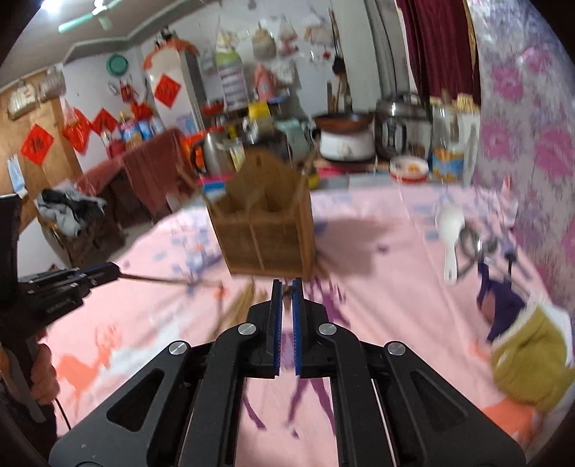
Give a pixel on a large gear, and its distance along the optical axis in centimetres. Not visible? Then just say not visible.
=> not visible
How far does the white spoon at [451, 237] lie from the point of view of this shot? Use centimetres. Not visible? Then just say not visible.
=> 33.0cm
